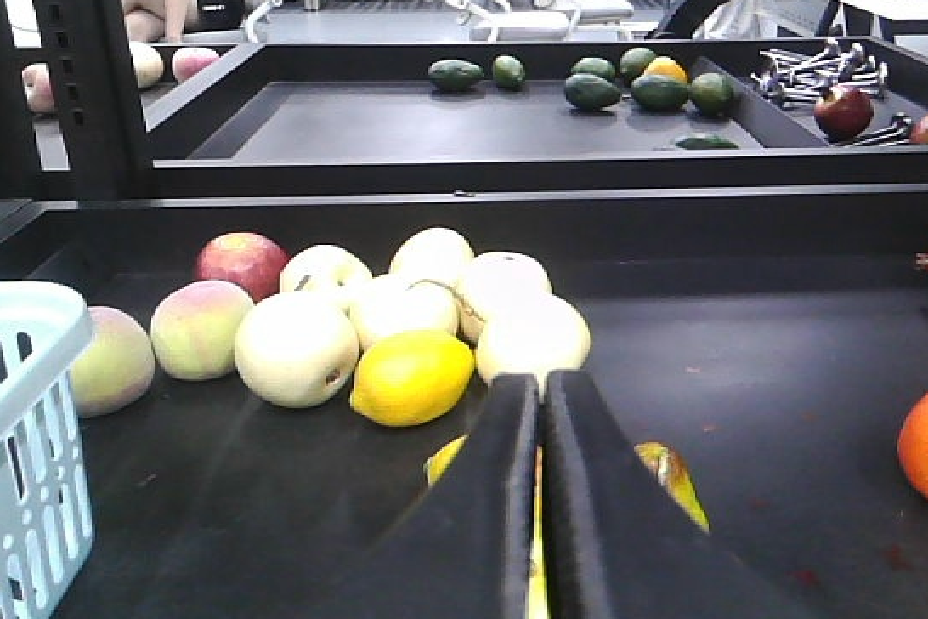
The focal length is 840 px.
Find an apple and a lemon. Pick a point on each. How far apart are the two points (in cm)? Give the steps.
Apple: at (294, 346), depth ≈ 59.0 cm
Lemon: at (412, 378), depth ≈ 57.7 cm
Gap in the image plane ≈ 8.6 cm
Depth gap = 59.0 - 57.7 = 1.3 cm
Distance = sqrt(gap in the image plane^2 + depth gap^2) = sqrt(8.6^2 + 1.3^2) = 8.7 cm
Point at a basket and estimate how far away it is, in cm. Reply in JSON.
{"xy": [41, 318], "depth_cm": 45.9}
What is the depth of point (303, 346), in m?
0.59
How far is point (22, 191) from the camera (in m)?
0.89
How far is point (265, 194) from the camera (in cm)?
92.0
